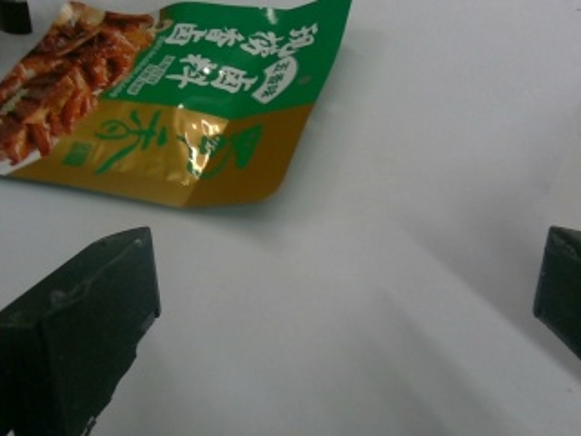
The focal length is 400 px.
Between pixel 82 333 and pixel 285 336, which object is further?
pixel 285 336

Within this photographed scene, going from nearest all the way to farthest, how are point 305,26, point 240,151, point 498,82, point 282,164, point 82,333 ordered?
point 82,333, point 282,164, point 240,151, point 498,82, point 305,26

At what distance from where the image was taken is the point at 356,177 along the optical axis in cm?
18.7

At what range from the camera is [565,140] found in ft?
0.60

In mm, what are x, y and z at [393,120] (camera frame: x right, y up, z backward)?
(55, 52, -207)

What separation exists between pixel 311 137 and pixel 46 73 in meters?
0.18

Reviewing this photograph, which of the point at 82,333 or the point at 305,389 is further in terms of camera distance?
the point at 305,389

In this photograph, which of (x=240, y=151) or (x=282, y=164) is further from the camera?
(x=240, y=151)

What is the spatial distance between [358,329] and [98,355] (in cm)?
9.6

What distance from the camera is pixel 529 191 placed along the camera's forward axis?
0.17 m

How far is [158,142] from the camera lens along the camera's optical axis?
0.21 m

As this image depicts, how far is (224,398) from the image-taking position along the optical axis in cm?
13.7

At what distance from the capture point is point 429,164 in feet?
0.61

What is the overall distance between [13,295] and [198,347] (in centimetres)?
8.9

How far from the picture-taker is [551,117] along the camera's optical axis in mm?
194

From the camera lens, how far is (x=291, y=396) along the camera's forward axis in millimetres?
134

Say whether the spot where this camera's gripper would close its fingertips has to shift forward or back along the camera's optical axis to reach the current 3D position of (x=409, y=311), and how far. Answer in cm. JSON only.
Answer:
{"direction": "forward", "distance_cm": 3.3}

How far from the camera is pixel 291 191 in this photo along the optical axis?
0.614ft

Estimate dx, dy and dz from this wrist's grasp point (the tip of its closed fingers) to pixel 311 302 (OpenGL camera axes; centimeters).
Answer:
(-0.7, -2.6, -4.1)

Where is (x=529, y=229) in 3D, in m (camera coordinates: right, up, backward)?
(0.099, -0.005, -0.157)

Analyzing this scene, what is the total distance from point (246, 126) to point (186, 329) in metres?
0.10

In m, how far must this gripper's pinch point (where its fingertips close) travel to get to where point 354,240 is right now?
0.06

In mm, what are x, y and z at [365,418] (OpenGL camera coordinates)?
(24, -65, -126)

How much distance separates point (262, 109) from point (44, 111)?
0.13m

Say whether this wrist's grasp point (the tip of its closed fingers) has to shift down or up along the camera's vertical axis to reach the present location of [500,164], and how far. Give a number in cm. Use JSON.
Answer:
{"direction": "up", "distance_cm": 3.2}

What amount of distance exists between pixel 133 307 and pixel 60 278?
0.02 m

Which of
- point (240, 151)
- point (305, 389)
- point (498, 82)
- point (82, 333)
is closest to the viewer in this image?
point (82, 333)
